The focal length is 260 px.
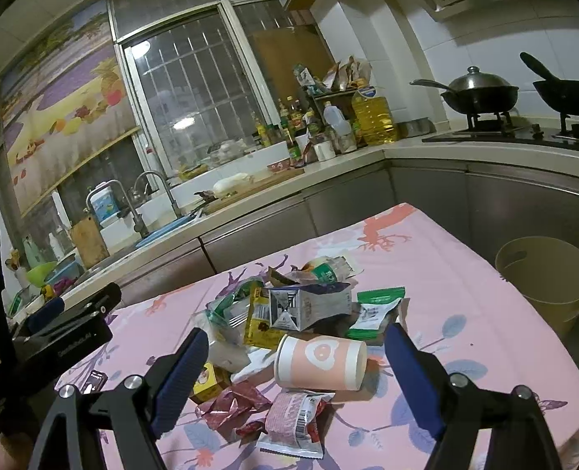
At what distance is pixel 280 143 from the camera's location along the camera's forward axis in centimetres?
131.9

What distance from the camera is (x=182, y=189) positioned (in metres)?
1.217

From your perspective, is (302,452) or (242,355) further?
(242,355)

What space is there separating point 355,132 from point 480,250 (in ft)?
2.649

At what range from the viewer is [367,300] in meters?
0.322

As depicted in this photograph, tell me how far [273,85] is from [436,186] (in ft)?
3.569

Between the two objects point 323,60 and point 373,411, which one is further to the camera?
point 323,60

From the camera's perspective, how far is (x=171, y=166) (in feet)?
4.456

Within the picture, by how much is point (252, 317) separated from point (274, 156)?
44.79 inches

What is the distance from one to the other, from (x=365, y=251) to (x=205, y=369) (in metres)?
0.352

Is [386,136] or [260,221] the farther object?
[386,136]

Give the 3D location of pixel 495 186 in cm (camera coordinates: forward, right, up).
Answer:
(49.3, 52.4, 14.4)

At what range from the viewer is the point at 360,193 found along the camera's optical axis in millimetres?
934

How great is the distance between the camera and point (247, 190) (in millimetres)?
942

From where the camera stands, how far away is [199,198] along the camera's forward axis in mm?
1222

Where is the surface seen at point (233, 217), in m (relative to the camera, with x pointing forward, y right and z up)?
(0.818, -0.182, 0.058)

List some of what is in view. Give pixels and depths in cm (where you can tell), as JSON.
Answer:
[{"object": "peach paper cup", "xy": [320, 364], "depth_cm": 21.8}, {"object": "green sachet", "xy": [373, 310], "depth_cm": 30.3}, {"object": "flattened milk carton", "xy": [306, 306], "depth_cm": 25.4}, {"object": "beige bin", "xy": [544, 287]}]

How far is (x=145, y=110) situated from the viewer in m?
1.197
